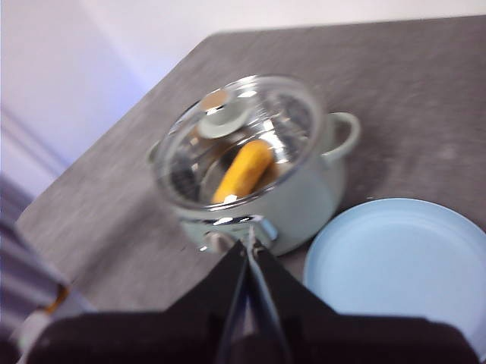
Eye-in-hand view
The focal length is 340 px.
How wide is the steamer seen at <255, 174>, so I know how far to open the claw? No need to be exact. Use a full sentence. The span of the steamer seen at <255, 174> from edge to edge is 23 centimetres.
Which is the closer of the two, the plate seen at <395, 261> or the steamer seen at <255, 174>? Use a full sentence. In the depth comparison of the plate seen at <395, 261> and the steamer seen at <255, 174>, the closer one is the plate.
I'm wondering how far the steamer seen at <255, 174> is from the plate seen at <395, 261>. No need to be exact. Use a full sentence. A string stretched from the plate seen at <395, 261> to the steamer seen at <255, 174> would measure 21 centimetres.
